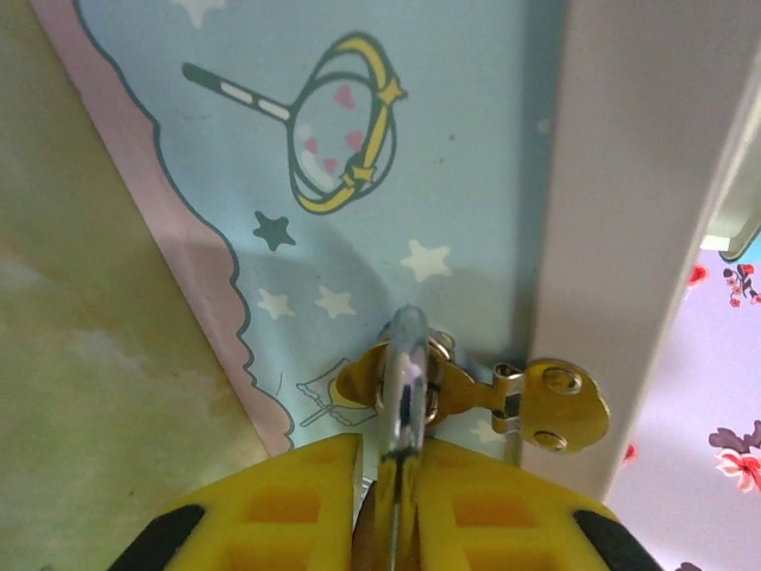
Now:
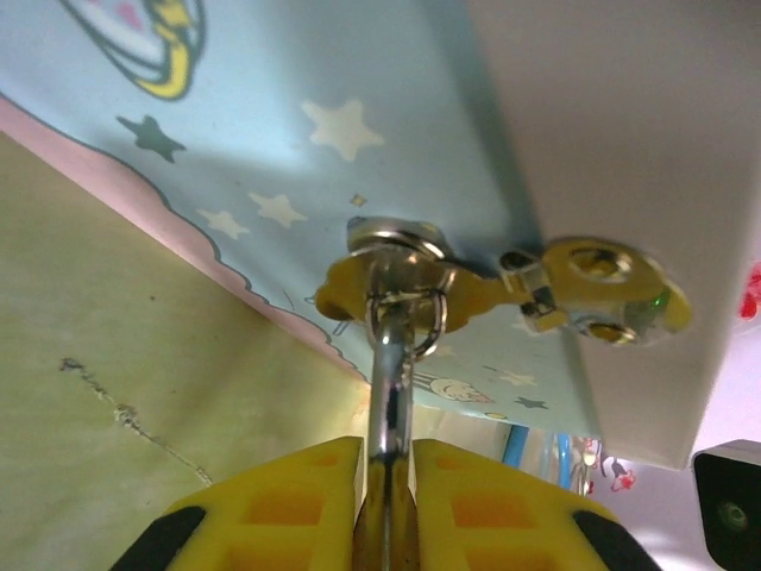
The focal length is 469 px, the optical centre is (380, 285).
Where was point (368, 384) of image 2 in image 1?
hidden
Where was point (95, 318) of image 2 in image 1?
[80, 519]
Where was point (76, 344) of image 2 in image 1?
[56, 549]
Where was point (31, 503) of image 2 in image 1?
out of view
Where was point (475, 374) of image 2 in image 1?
out of view
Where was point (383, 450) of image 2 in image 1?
moved
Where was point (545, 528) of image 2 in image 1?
on the gripper
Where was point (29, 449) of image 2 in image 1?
out of view
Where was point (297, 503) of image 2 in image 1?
on the gripper
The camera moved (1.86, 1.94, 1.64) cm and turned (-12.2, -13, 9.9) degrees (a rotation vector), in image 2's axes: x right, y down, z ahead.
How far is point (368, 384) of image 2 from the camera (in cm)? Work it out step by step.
In image 1: hidden, so can't triangulate
Depth by eye ~ 12.6 cm
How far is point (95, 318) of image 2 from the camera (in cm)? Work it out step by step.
In image 1: (80, 519)
Lens distortion: small
With the camera's turn undone = (80, 519) rotated by (12.2, 13, -9.9) degrees = (257, 420)
Disparity in x = 257 - 95 = 162 px
Pixels from centre = 257 - 380 = -123 px
Depth = (focal length * move right - pixels from centre * move ahead) / disparity = (469 * 1.86 - (-123) * 1.64) / 162 = (872.34 - (-201.72)) / 162 = 1074.06 / 162 = 6.6 cm
